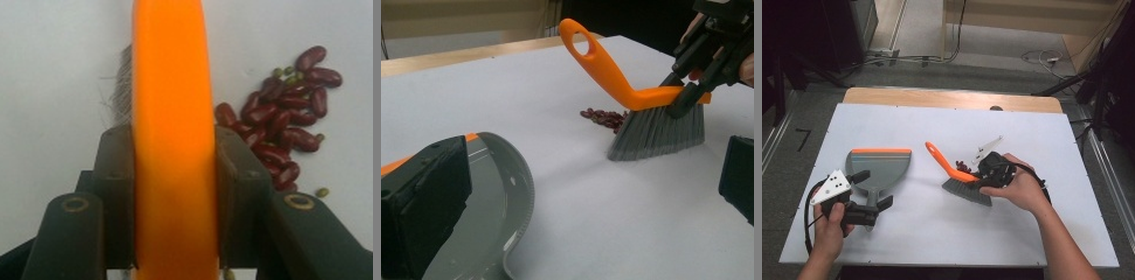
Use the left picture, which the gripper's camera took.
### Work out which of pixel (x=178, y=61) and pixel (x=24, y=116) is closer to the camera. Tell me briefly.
Looks like pixel (x=178, y=61).

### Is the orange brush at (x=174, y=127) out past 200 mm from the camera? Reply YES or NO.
NO.

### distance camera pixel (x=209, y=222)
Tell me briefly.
Close to 82 mm.

